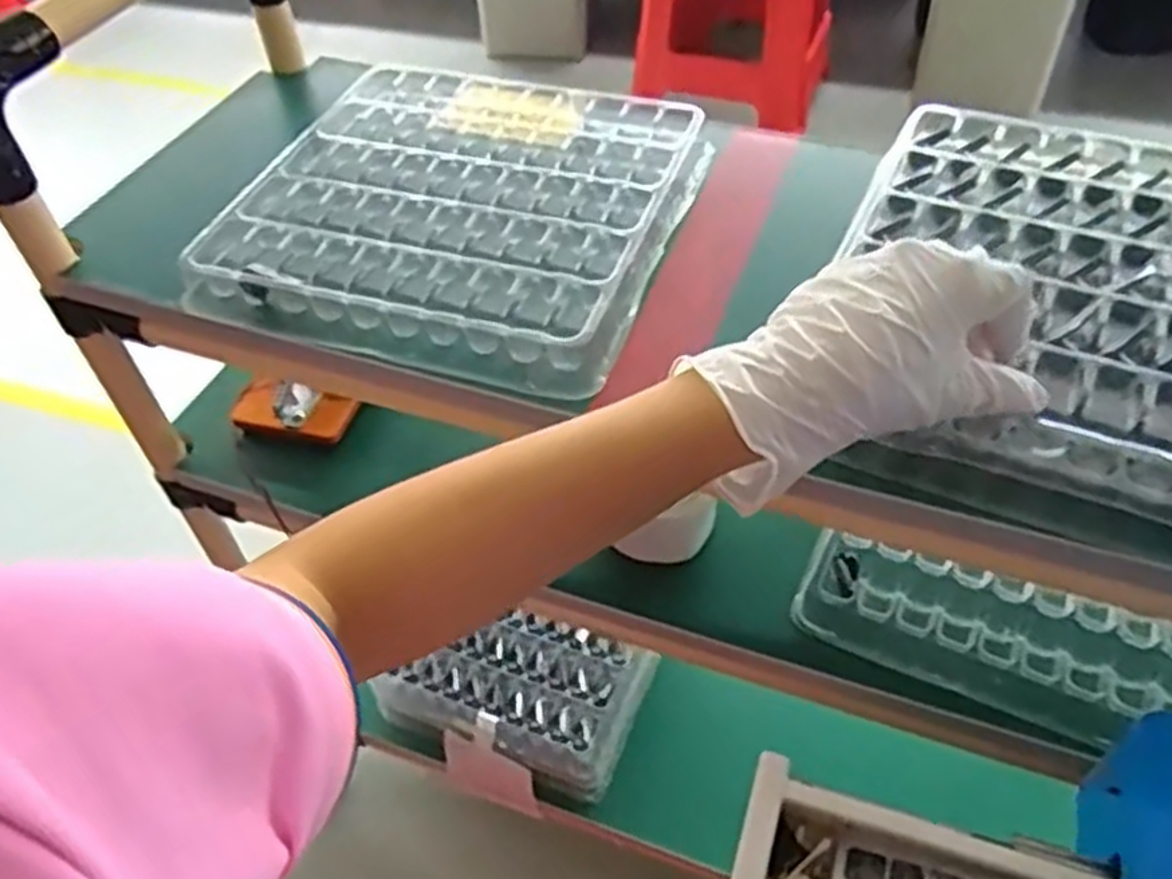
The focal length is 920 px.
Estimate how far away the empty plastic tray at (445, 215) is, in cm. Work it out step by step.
Endpoints: (184, 246), (619, 353)
Actual size ≈ 27.6 cm
Size in pixels = sqrt((619 - 184)^2 + (353 - 246)^2) = 448 px
Depth = focal length * actual size / size in pixels = 920 * 27.6 / 448 = 56.7 cm
